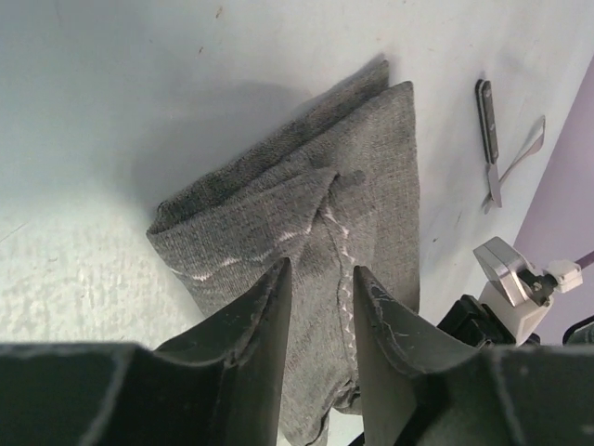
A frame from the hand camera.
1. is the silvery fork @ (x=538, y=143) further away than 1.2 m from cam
no
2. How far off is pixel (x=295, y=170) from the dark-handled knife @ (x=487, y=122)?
0.239 m
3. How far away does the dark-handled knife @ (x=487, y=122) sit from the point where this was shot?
0.337 m
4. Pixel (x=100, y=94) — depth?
0.125 m
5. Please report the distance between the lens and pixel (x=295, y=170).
0.179 m
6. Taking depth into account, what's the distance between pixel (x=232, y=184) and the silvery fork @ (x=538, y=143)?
0.458 m
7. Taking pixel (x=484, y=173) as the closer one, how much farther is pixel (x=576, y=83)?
0.133 m
